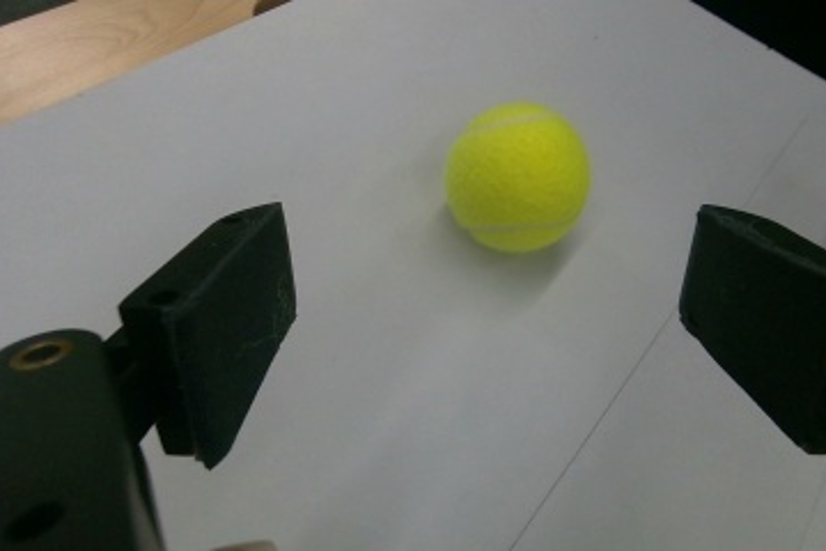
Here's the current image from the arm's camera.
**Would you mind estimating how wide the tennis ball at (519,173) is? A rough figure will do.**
6 centimetres.

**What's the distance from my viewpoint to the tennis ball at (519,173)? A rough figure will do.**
20 centimetres.

